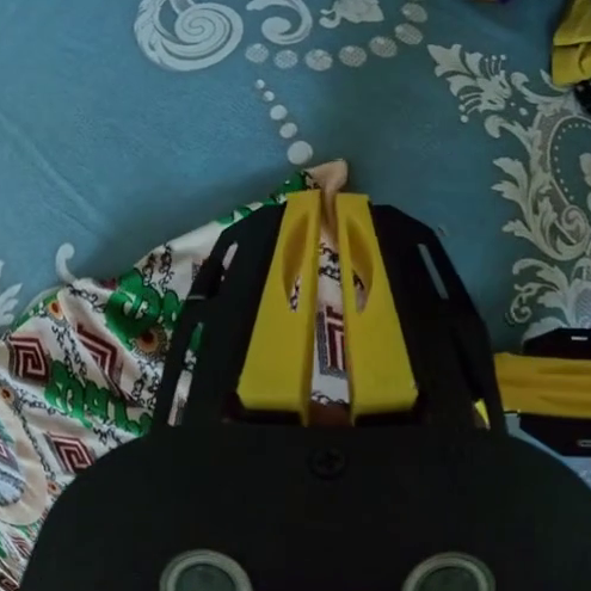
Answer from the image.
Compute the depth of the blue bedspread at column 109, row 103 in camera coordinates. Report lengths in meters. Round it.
About 0.24m.
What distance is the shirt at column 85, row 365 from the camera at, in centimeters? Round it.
Depth: 26cm.
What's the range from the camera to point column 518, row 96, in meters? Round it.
I'd estimate 0.22m.
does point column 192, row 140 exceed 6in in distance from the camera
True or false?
True
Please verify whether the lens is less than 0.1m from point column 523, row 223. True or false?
False
